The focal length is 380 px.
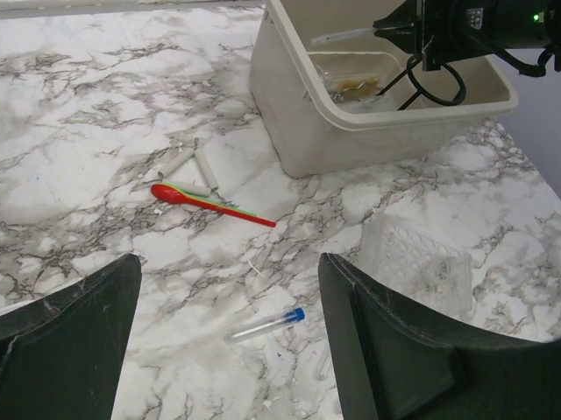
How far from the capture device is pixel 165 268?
37.6 cm

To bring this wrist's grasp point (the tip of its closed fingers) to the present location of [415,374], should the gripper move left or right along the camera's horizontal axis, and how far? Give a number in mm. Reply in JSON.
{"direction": "right", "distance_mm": 44}

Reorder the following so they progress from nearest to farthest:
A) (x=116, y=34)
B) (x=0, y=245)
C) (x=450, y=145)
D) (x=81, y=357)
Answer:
(x=81, y=357), (x=0, y=245), (x=116, y=34), (x=450, y=145)

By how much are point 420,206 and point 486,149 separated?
0.216m

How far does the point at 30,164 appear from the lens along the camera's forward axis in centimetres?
37.0

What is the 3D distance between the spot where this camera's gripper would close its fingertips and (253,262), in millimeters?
271

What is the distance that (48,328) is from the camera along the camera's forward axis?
0.074m

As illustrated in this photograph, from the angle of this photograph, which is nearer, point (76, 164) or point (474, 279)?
point (76, 164)

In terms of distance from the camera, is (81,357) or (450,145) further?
(450,145)

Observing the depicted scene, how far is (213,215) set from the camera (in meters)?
0.423

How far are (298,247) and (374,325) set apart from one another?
356 mm

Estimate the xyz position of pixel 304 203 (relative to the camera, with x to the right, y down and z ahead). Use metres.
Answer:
(0.029, -0.008, 0.478)

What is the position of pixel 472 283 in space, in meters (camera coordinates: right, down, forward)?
(0.253, 0.097, 0.521)

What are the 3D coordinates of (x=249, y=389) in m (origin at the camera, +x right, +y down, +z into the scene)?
(-0.030, 0.171, 0.356)

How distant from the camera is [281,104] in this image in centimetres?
44.8

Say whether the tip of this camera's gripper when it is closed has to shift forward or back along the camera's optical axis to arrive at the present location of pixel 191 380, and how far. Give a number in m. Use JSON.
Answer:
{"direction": "forward", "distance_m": 0.192}

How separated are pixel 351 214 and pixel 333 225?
3.3cm

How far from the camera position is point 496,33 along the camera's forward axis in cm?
33.1

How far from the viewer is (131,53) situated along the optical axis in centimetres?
48.3

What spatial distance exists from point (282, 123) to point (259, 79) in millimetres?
74

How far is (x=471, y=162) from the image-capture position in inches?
25.13

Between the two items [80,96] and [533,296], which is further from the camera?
[533,296]

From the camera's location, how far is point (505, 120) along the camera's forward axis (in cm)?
75.0

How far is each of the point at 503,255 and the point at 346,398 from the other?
54.4cm

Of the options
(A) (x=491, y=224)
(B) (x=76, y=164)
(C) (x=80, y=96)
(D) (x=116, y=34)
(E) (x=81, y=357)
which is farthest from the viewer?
(A) (x=491, y=224)

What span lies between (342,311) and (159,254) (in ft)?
0.986

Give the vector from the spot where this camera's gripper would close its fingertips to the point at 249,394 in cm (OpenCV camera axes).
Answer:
(-1.0, 15.4, 20.6)
